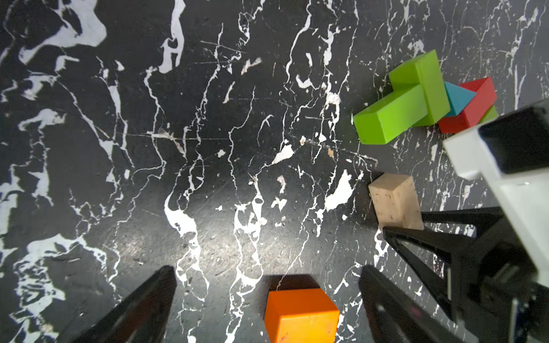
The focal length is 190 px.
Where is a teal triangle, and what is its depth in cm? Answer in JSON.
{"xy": [460, 95], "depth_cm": 19.6}
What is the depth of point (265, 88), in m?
0.161
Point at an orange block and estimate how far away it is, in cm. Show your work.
Location: (302, 313)
Edges: (265, 315), (338, 315)
Size in pixels = 338 - 265 = 73 px
True size ≈ 6.5 cm
Distance from the camera = focal length · true size / size in pixels = 190 · 6.5 / 73 = 16.9 cm
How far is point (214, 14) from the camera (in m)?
0.143
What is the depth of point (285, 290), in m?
0.184
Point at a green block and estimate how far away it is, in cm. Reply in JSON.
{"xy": [386, 118], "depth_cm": 16.8}
